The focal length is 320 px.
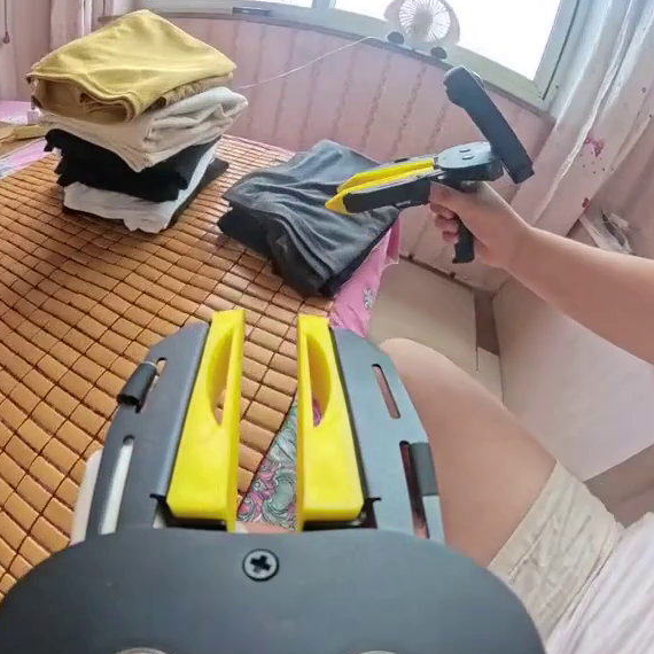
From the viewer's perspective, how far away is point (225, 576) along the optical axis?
43 millimetres

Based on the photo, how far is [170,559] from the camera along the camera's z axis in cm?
4.3

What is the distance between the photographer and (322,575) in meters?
0.046

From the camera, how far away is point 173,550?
1.76 inches

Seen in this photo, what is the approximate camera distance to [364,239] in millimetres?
408

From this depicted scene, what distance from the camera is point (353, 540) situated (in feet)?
0.171

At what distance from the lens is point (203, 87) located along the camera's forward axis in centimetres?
33.3
